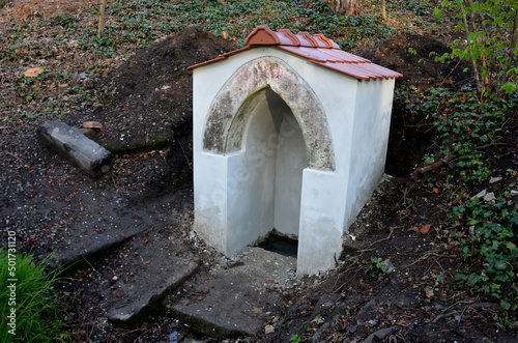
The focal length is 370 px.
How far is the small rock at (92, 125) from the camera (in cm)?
698.8
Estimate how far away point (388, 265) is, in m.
4.230
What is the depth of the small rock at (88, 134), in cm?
690.2
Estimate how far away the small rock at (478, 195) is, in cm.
439.1
